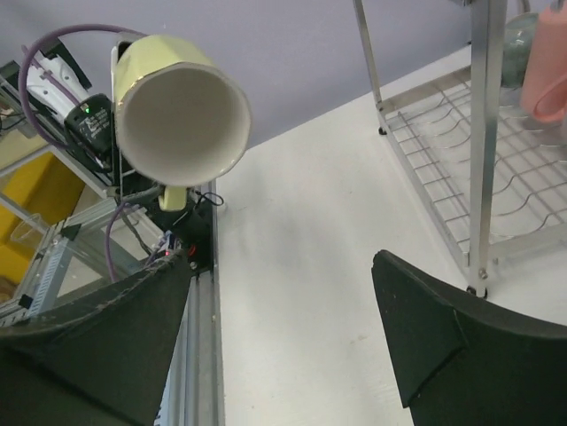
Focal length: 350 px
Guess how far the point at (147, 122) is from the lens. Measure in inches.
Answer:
9.2 in from the camera.
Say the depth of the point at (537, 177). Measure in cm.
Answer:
49.0 cm from the camera.
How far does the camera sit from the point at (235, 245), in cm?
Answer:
Maybe 65.1 cm.
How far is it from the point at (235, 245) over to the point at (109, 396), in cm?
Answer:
I'd say 57.3 cm.
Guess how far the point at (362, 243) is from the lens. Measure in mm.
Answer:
Somewhere near 538 mm.
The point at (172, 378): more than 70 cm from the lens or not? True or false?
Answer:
false
